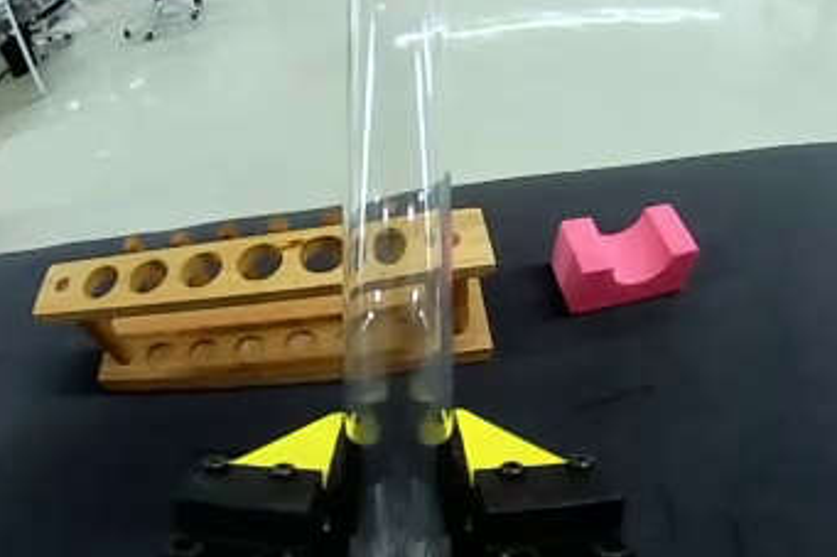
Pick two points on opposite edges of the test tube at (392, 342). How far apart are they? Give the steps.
Physical size ~ 2.0 cm
Edge pixels: (344, 342), (450, 342)
Size in the image = 450 - 344 = 106 px
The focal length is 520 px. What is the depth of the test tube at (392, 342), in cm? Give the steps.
Depth = focal length * physical size / size in the image = 520 * 2.0 / 106 = 9.8 cm
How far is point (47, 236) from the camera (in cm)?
161.1
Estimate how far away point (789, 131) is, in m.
1.75
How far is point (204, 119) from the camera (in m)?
2.06
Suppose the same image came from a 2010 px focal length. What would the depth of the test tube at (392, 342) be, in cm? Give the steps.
Depth = focal length * physical size / size in the image = 2010 * 2.0 / 106 = 37.9 cm
